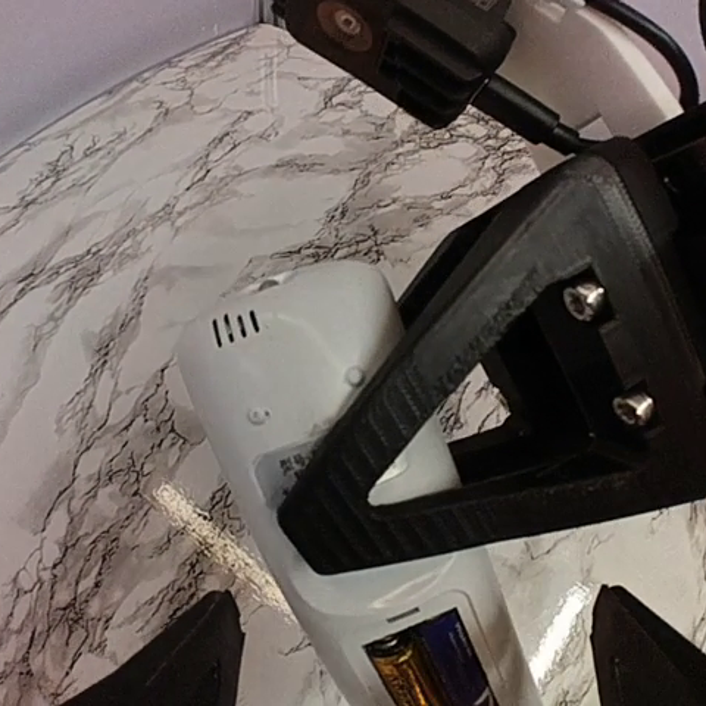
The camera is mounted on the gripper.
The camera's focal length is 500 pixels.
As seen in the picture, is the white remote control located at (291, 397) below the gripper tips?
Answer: No
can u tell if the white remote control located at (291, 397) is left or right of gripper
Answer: Left
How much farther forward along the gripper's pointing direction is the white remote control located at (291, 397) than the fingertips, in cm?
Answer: Roughly 1.1 centimeters
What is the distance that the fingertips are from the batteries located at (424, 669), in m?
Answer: Roughly 0.014 meters
